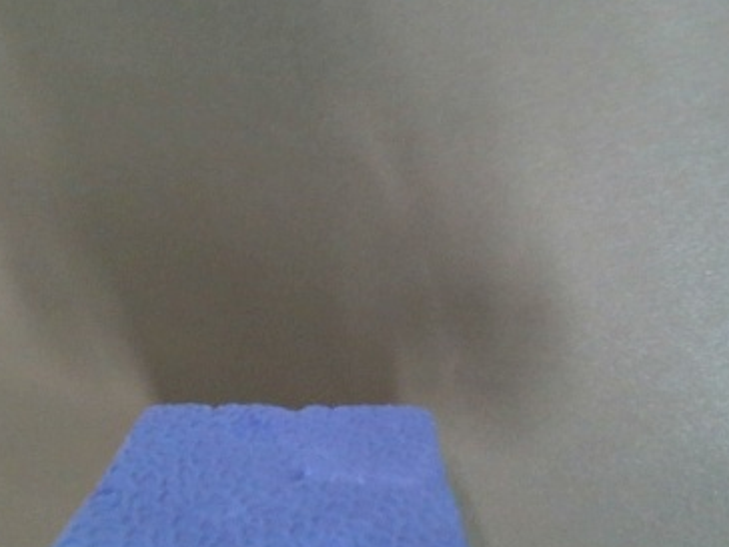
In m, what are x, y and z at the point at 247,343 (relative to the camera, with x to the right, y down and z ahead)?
(-0.031, 0.019, 0.205)

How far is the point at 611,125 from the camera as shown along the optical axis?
17.5 centimetres

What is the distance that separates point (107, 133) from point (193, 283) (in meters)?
0.046

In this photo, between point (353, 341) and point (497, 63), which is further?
point (353, 341)

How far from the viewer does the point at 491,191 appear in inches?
7.22

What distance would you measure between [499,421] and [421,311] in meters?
0.034

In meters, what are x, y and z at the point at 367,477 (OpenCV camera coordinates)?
(0.000, 0.030, 0.115)

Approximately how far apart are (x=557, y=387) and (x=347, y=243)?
0.203 ft

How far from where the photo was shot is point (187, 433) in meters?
0.126

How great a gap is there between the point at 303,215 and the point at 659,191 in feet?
0.273

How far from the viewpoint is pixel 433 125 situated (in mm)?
183

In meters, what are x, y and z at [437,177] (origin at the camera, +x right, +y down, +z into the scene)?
(0.017, -0.023, 0.186)

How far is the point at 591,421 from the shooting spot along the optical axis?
7.41 inches

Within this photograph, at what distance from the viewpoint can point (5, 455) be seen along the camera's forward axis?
23.0cm

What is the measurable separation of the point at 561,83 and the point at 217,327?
0.105 m

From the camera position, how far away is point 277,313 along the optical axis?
201 mm

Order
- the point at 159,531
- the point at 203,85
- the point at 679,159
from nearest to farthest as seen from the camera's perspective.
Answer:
the point at 159,531 < the point at 679,159 < the point at 203,85

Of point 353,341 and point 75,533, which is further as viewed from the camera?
point 353,341

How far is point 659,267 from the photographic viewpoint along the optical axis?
17.8 cm

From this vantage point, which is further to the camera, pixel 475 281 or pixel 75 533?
pixel 475 281

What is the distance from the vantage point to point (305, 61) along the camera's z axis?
187 millimetres

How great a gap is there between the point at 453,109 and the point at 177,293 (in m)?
0.087

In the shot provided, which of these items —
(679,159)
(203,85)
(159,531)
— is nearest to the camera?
(159,531)
